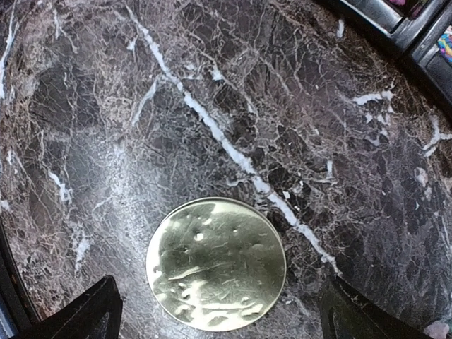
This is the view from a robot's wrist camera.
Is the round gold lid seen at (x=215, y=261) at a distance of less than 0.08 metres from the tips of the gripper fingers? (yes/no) Yes
